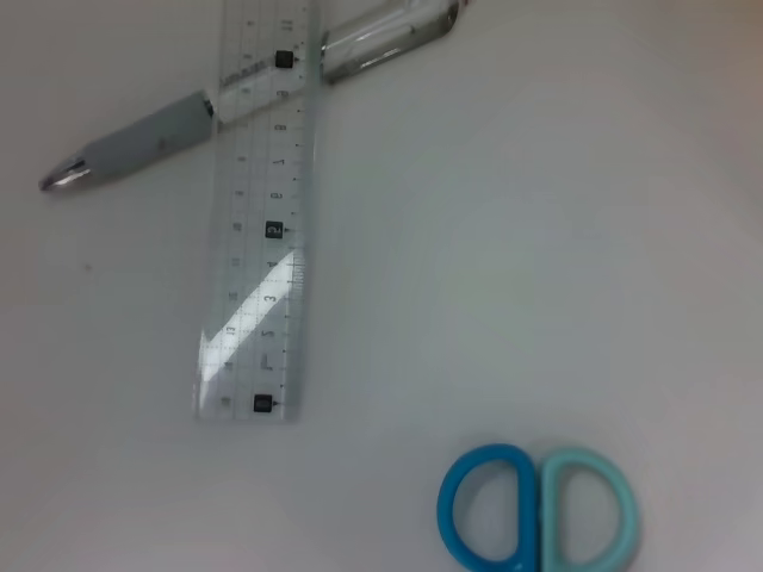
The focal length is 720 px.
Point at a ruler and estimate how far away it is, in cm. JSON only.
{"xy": [250, 354], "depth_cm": 21.0}
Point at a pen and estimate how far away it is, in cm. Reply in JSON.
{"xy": [403, 24], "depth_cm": 21.6}
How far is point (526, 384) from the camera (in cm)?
20.6
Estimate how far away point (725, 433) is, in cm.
20.2
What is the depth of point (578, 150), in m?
0.22
